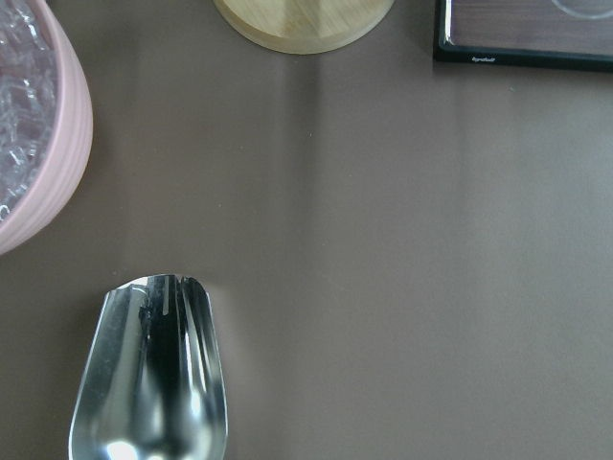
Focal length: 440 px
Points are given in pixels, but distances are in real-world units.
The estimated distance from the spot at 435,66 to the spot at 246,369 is 255 mm.
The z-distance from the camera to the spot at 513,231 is 309 mm.
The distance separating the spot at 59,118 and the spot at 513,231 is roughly 290 mm.
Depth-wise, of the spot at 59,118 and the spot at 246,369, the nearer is the spot at 59,118.
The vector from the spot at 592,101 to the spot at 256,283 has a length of 272 mm.
